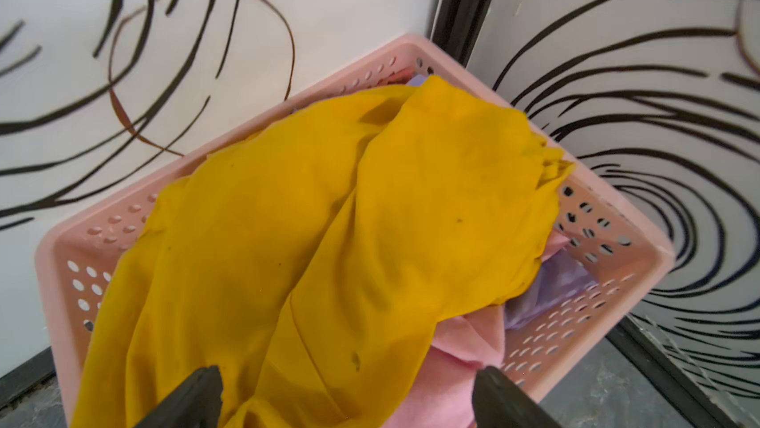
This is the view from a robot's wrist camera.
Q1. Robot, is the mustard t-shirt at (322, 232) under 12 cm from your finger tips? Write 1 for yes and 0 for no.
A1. 1

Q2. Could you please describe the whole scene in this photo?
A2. A light pink plastic basket with small holes in its sides sits in a corner, filled with crumpled fabric. A large mustard-yellow cloth lies on top, with pink and purple cloth showing beneath it. The white surfaces behind the basket are decorated with dark curved lines, and the floor is grey.

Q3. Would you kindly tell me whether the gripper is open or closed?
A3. The gripper is open, with its two dark fingertips apart.

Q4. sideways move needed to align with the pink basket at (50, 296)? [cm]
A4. left 18.5 cm

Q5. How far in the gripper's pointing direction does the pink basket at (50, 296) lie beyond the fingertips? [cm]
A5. 7.9 cm

